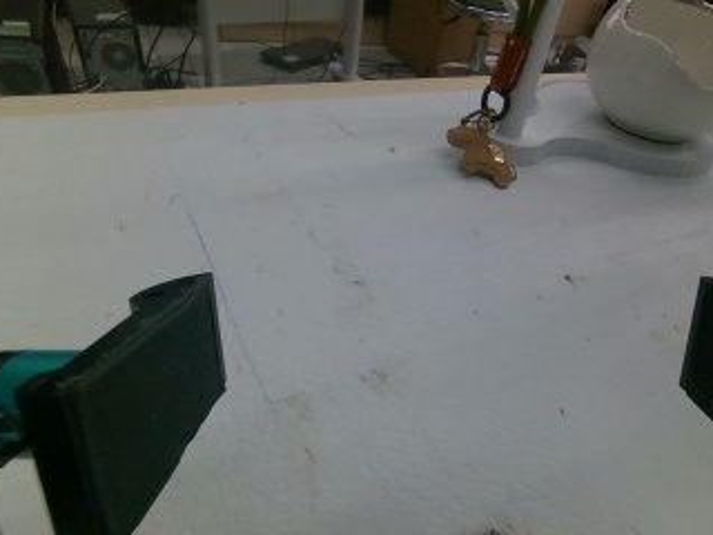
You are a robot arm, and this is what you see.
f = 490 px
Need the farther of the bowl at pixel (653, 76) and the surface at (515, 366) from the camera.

The bowl at pixel (653, 76)

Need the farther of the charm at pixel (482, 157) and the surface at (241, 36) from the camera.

The surface at (241, 36)

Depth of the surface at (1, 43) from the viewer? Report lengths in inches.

47.0 in

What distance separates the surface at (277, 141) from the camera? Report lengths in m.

0.335 m

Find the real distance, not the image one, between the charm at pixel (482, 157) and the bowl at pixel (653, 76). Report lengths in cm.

14.8 cm

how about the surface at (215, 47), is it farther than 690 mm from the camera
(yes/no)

Yes

